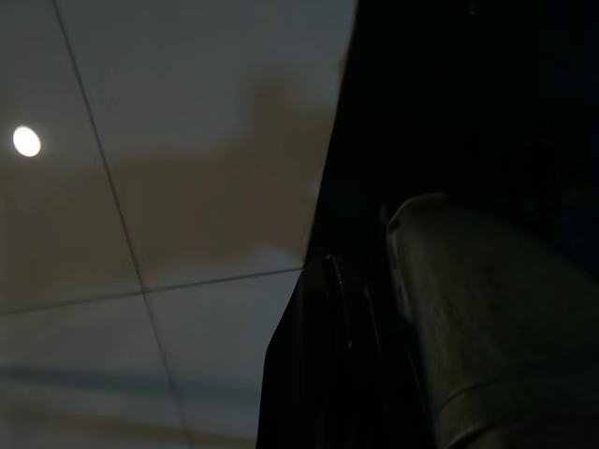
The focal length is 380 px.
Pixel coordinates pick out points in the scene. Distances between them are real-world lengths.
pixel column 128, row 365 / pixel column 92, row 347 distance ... 8.8 centimetres.
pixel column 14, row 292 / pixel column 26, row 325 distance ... 8.0 centimetres.
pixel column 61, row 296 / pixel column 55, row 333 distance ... 8.5 centimetres.
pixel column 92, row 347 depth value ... 80.8 centimetres.
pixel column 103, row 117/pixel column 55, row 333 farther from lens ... Pixel column 55, row 333.
